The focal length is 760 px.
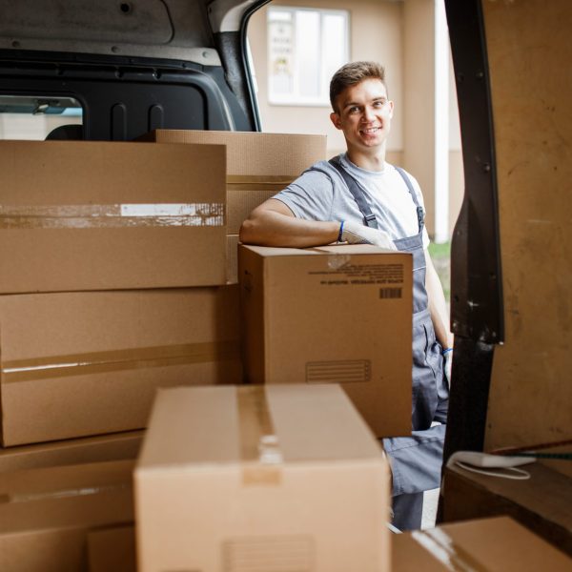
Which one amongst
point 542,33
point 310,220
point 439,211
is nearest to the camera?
point 542,33

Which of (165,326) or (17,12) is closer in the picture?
(165,326)

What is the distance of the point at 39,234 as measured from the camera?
1.69 meters

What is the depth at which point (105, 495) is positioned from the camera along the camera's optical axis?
144cm

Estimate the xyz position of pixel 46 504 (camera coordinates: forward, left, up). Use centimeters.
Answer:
(139, 44, -40)

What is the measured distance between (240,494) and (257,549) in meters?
0.07

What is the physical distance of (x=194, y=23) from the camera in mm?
2670

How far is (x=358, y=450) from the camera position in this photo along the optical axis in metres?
0.98

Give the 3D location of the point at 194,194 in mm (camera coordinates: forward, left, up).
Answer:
(1793, 218, 218)

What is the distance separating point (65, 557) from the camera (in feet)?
4.26

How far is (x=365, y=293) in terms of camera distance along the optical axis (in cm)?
162

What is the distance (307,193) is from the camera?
2385mm

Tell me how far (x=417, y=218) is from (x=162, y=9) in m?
1.14

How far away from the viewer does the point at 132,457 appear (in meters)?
1.82

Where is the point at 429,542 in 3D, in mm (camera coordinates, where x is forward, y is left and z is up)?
(1243, -235, -422)

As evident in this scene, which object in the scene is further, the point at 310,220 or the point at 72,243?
the point at 310,220

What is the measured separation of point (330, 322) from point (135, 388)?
529 millimetres

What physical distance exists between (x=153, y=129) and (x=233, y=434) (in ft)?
5.82

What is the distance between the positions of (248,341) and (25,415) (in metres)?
0.54

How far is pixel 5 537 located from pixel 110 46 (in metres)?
1.77

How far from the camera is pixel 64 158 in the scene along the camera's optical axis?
1698mm

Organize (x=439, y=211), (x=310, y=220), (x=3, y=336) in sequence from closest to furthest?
(x=3, y=336) → (x=310, y=220) → (x=439, y=211)
